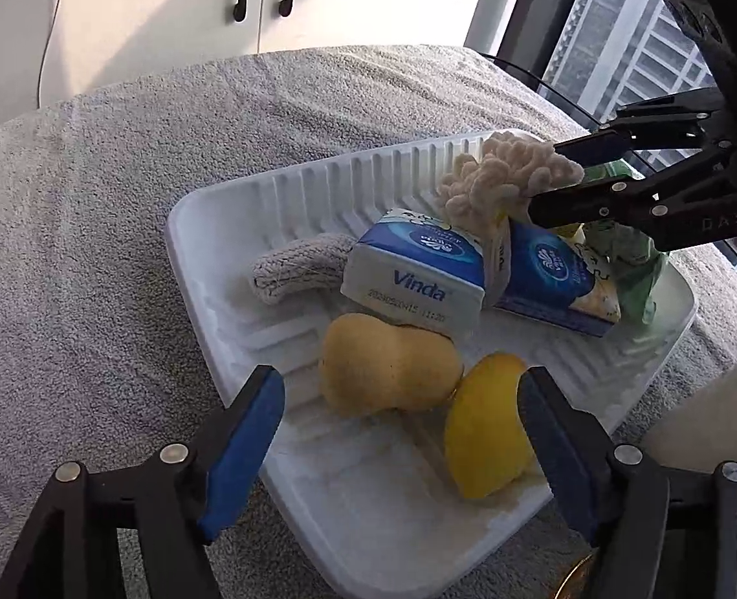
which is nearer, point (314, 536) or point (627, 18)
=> point (314, 536)
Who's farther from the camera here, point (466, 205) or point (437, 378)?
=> point (466, 205)
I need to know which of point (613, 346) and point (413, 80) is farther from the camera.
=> point (413, 80)
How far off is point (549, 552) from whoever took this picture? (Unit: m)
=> around 0.135m
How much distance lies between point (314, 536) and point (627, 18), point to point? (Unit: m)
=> around 1.206m
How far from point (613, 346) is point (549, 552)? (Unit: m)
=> around 0.128m
